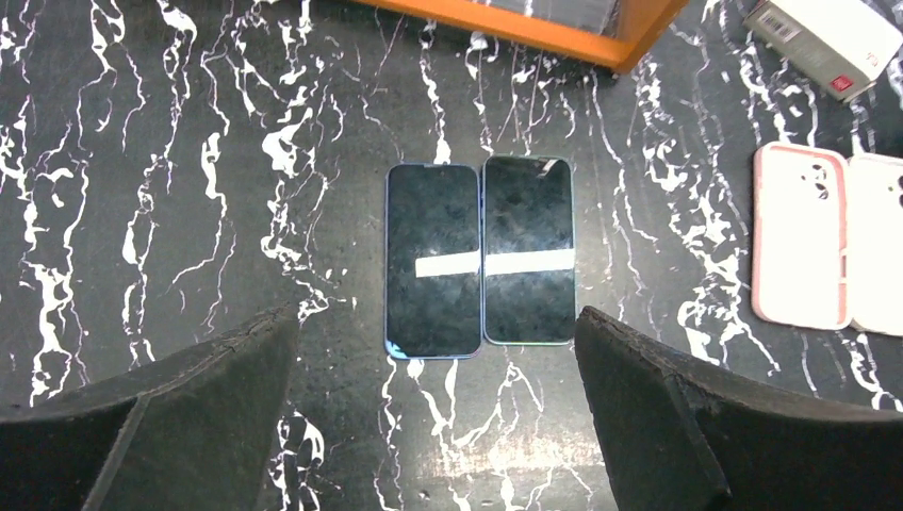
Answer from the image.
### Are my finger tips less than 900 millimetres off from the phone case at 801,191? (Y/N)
Y

